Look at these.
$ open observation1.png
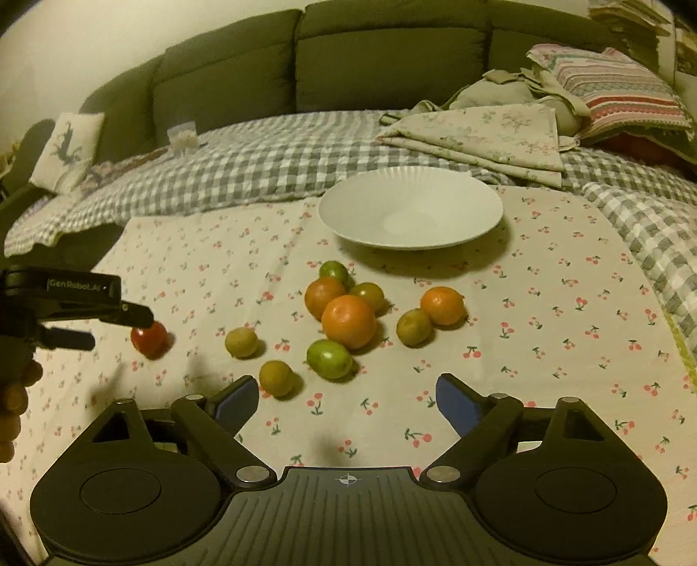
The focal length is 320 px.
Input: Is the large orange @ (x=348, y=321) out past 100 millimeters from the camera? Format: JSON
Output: {"value": true}
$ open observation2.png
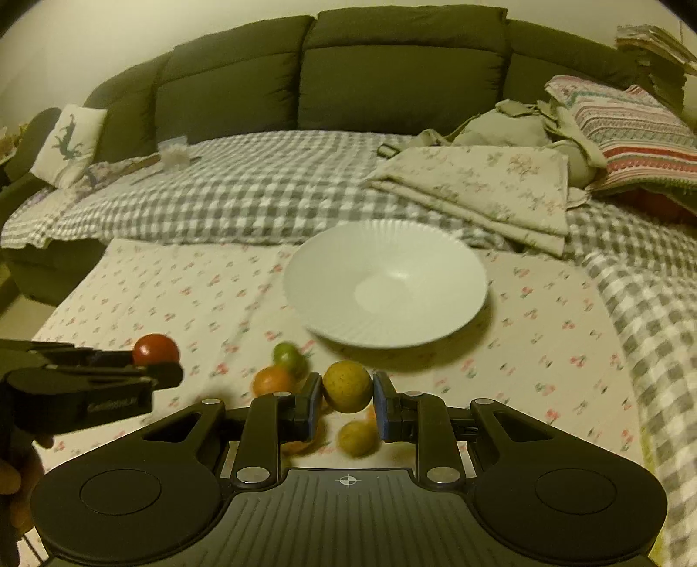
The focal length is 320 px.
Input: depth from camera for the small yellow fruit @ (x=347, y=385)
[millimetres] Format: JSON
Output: {"value_mm": 129}
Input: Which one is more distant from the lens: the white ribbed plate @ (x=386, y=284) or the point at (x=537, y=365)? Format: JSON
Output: {"value": "white ribbed plate @ (x=386, y=284)"}
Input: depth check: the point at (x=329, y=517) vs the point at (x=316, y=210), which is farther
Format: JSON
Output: {"value": "point at (x=316, y=210)"}
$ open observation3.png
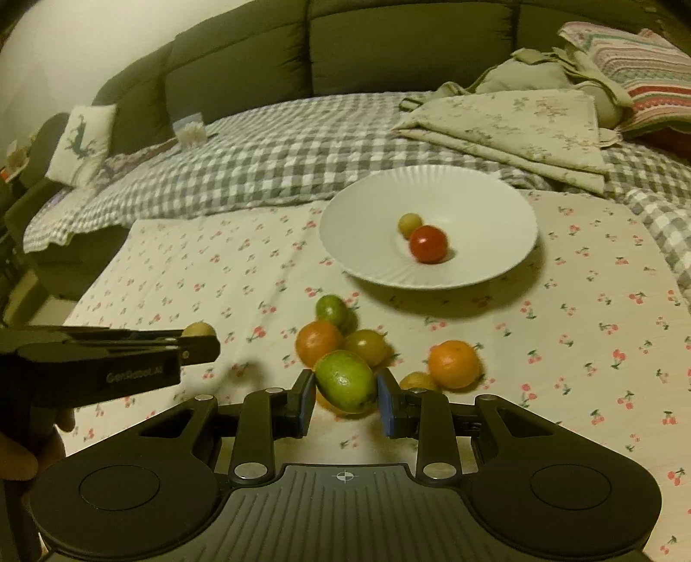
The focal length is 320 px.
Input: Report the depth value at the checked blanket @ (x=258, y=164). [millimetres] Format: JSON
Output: {"value_mm": 444}
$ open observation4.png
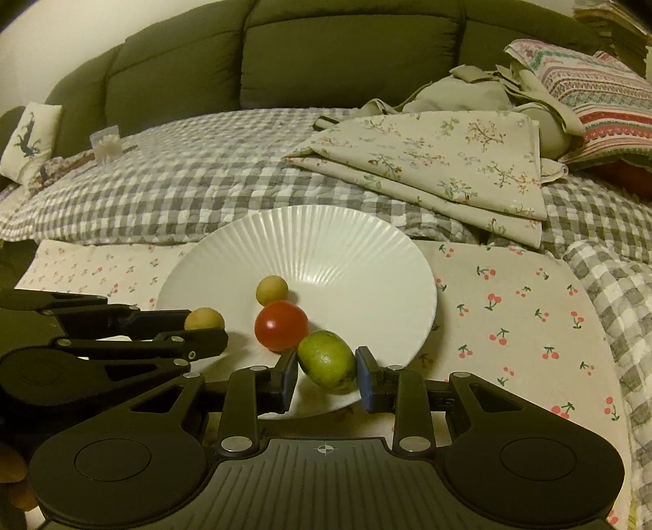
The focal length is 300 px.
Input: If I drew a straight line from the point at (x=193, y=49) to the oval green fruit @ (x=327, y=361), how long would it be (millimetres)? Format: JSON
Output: {"value_mm": 985}
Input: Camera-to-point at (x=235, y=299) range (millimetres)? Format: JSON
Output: {"value_mm": 254}
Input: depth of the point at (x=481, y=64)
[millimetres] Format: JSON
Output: {"value_mm": 534}
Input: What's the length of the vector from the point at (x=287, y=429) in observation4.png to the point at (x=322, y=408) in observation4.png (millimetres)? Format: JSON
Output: {"value_mm": 57}
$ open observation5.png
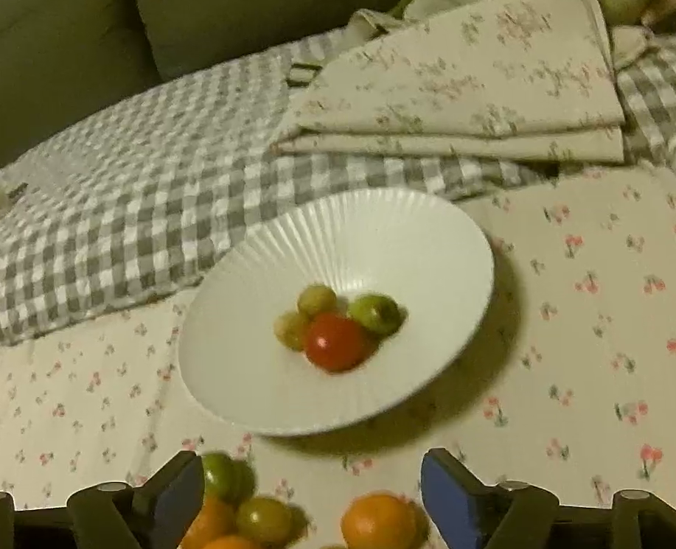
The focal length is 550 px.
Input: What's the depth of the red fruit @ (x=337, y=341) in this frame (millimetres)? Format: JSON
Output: {"value_mm": 330}
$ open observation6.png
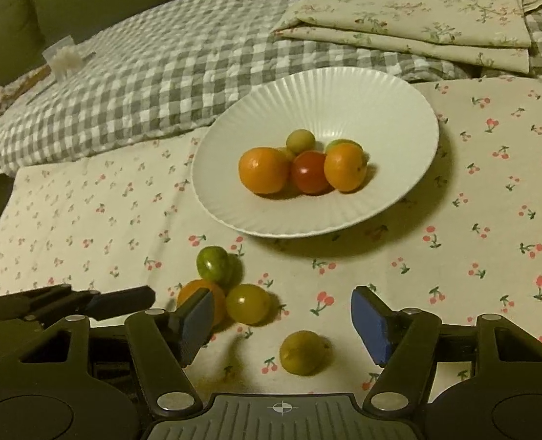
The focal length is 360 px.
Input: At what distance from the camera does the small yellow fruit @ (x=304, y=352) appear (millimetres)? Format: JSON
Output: {"value_mm": 210}
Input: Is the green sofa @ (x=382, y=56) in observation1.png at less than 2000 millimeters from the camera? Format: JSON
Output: {"value": true}
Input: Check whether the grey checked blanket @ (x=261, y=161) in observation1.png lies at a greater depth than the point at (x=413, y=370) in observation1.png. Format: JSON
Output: {"value": true}
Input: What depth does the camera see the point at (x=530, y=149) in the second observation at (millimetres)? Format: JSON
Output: {"value_mm": 449}
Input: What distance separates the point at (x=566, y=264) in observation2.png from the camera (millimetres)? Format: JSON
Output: {"value_mm": 349}
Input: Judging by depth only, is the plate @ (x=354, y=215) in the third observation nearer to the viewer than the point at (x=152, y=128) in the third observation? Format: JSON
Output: {"value": true}
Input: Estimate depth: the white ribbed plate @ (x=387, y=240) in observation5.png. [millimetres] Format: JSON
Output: {"value_mm": 397}
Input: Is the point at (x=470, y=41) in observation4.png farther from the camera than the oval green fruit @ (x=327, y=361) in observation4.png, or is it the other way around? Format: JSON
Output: {"value": "point at (x=470, y=41) in observation4.png"}
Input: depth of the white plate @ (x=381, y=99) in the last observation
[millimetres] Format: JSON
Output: {"value_mm": 318}
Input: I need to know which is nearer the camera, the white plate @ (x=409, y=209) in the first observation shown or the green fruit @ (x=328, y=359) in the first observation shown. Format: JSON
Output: {"value": "green fruit"}
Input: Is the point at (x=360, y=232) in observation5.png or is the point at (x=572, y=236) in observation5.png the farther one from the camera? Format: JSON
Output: {"value": "point at (x=360, y=232) in observation5.png"}
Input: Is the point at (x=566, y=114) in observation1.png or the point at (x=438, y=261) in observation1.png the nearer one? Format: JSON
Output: {"value": "point at (x=438, y=261) in observation1.png"}
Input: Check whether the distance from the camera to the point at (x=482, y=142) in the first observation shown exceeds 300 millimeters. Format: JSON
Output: {"value": true}
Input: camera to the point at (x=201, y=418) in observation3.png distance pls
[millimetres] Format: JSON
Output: {"value_mm": 75}
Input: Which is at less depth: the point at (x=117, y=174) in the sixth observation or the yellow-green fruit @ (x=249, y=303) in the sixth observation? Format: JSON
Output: {"value": "yellow-green fruit @ (x=249, y=303) in the sixth observation"}
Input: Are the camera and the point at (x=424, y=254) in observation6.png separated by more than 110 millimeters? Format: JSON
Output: {"value": true}
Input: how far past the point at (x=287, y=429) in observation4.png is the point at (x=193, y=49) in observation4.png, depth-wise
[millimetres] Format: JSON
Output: {"value_mm": 471}
